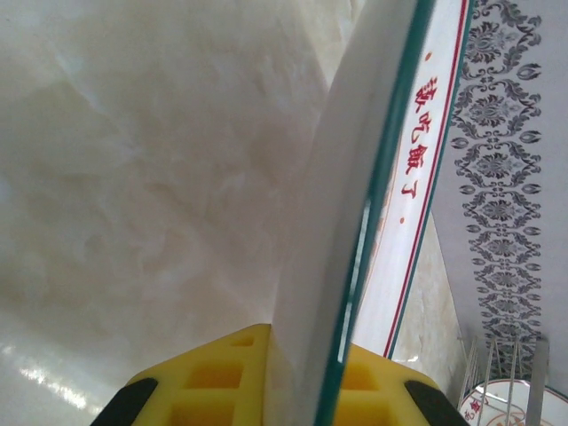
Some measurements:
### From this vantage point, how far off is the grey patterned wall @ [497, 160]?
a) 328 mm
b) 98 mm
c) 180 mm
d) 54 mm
a)

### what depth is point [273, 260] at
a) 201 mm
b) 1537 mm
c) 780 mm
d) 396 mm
a)

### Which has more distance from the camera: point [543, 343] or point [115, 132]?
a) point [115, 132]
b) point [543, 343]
b)

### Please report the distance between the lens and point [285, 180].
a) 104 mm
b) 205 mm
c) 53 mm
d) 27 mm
b)

